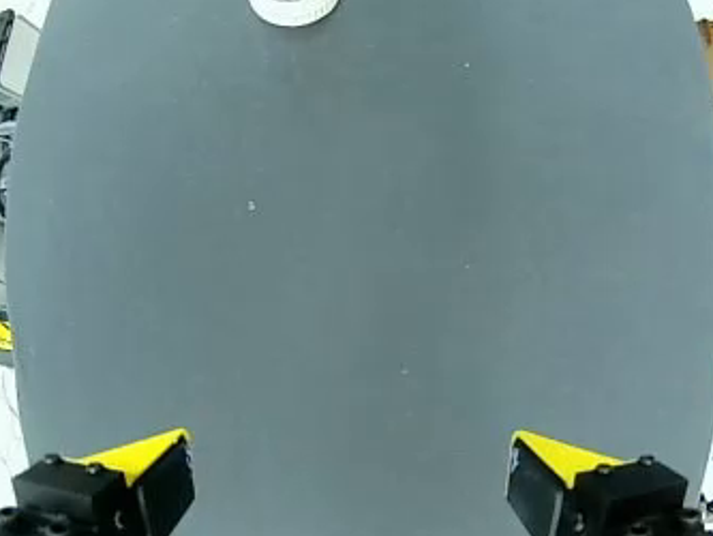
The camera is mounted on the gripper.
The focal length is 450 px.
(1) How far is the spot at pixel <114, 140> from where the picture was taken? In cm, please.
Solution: 33.0 cm.
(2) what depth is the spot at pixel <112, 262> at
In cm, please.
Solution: 32.9 cm.
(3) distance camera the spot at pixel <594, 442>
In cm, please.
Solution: 33.2 cm.
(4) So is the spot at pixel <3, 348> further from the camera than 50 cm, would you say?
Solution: Yes.
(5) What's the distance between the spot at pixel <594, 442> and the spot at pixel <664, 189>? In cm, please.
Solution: 23.2 cm.
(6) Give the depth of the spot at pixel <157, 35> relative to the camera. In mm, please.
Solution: 331 mm.
